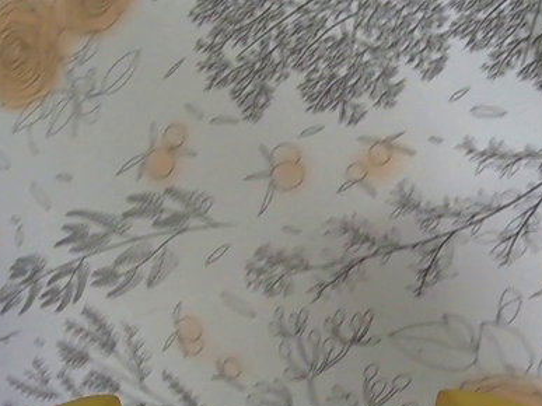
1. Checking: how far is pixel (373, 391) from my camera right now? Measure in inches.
6.8 in
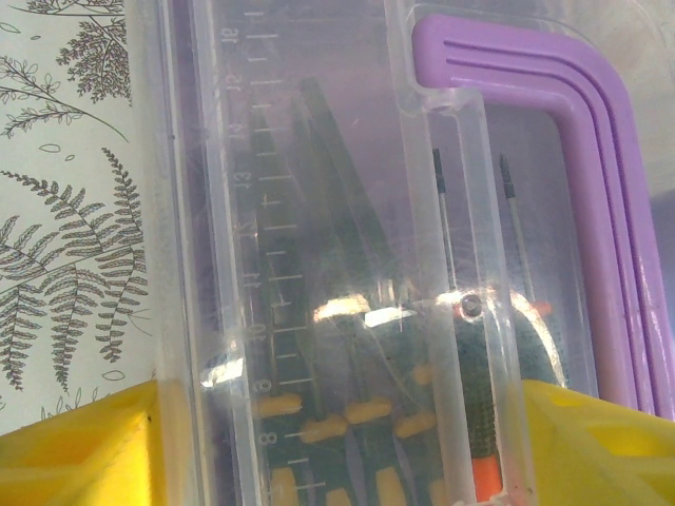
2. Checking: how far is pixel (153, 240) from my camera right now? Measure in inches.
7.4 in
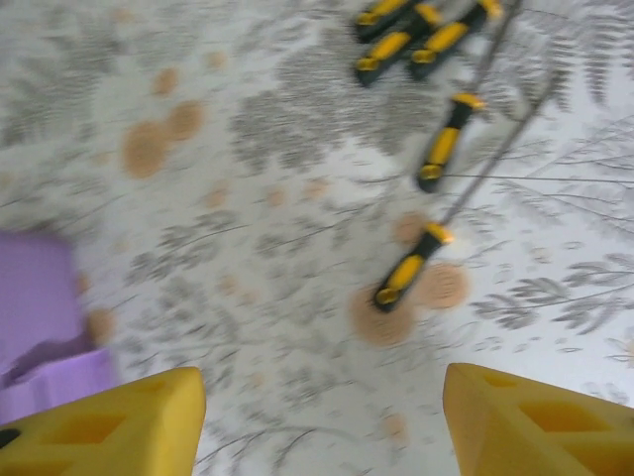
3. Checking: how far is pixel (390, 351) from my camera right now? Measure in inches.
9.2 in
